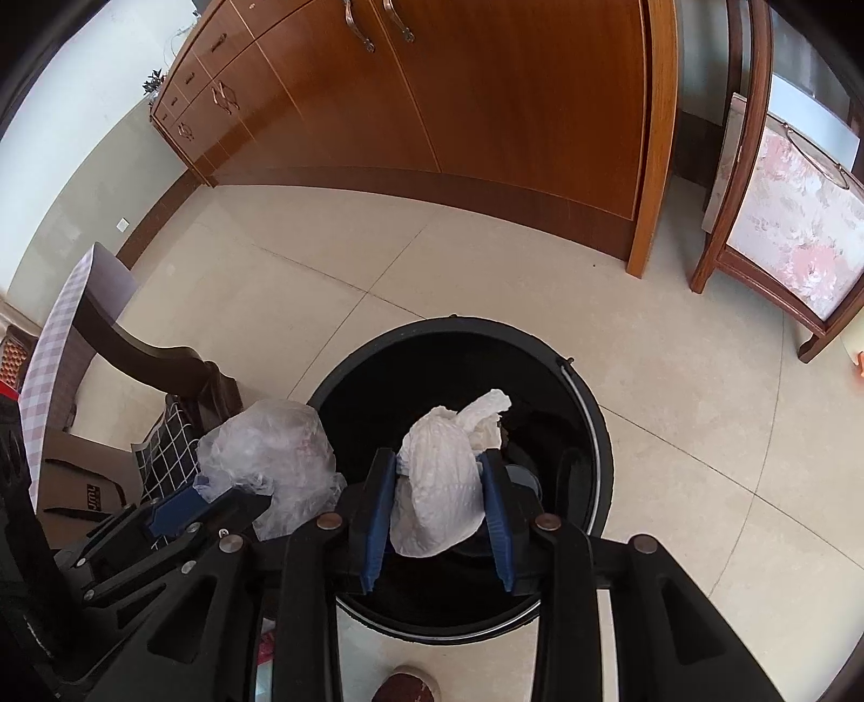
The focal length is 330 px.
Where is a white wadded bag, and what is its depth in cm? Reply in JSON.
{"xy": [439, 491], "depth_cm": 9.4}
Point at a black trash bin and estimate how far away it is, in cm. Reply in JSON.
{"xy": [445, 598], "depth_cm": 23.4}
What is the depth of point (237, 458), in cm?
11.4
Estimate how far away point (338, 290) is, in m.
0.665
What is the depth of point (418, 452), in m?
0.098
